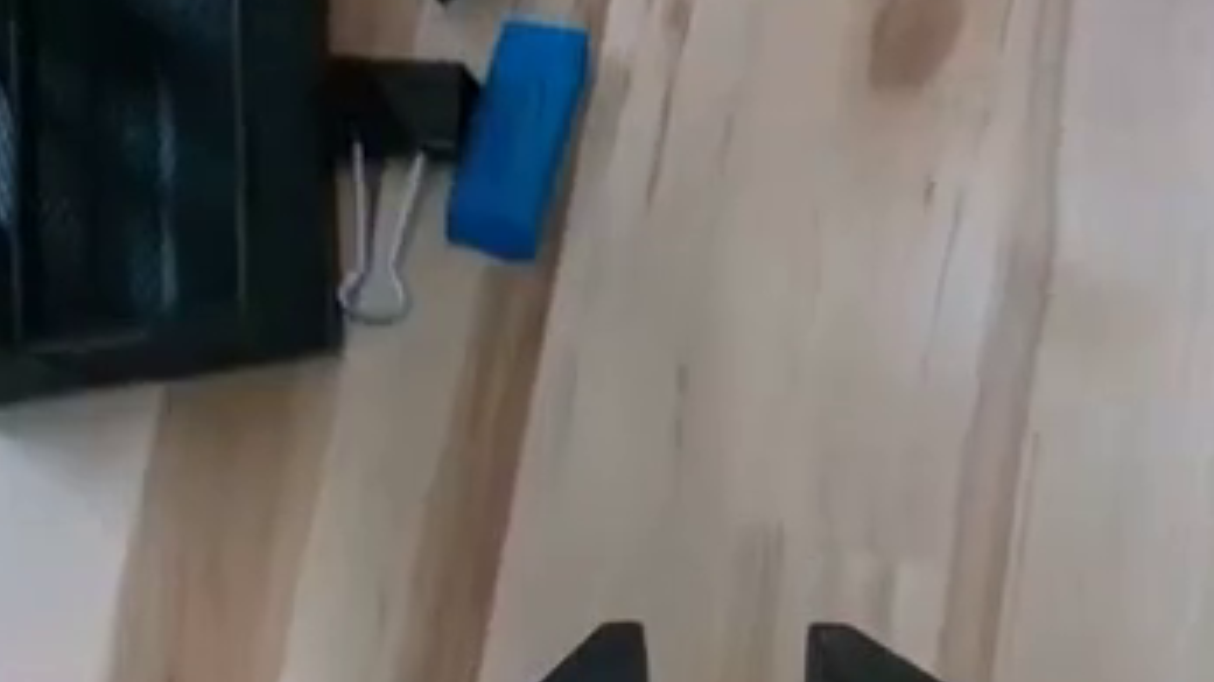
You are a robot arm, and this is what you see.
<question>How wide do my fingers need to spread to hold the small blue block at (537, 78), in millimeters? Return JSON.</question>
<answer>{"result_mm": 21}</answer>
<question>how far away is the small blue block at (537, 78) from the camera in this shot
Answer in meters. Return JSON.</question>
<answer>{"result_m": 0.240}</answer>
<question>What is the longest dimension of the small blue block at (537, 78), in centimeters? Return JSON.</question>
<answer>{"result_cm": 5.0}</answer>
